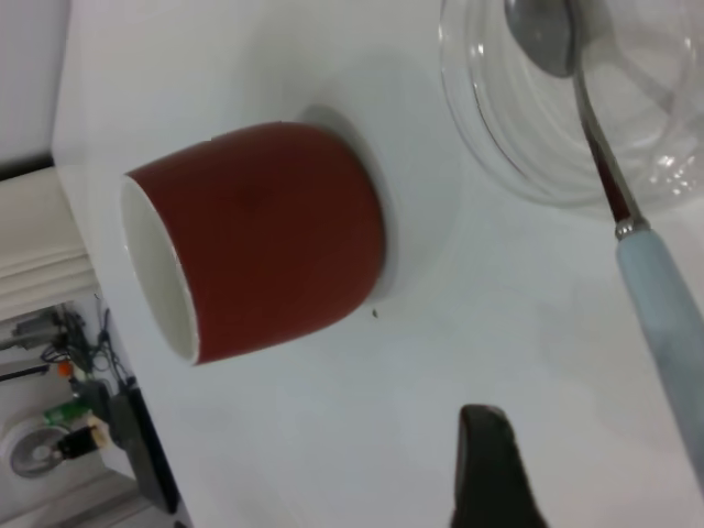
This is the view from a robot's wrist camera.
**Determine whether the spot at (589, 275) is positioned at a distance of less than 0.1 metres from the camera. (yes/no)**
no

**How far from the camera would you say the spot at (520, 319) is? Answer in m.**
0.229 metres

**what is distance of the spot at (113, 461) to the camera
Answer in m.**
2.092 metres

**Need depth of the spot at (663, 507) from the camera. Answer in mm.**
203 millimetres

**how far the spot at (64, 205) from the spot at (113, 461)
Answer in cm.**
143.5 centimetres

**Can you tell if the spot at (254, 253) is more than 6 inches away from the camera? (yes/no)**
yes

